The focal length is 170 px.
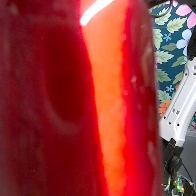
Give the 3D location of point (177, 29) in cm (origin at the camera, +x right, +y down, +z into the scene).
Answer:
(30.2, -24.6, 63.8)

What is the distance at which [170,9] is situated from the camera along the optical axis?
0.612 m

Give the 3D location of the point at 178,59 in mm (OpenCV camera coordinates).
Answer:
(326, -149, 680)

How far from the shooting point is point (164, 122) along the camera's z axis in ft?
1.297

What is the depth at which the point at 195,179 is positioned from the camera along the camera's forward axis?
1.770 feet

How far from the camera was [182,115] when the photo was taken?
1.232 ft

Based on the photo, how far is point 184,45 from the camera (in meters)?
0.657

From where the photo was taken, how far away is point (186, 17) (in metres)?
0.617

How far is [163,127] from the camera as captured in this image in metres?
0.396

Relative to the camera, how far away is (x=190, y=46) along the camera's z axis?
1.246 feet

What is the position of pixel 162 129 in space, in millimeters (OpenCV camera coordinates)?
(150, 68, 397)

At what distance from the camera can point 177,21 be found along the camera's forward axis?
2.055 ft
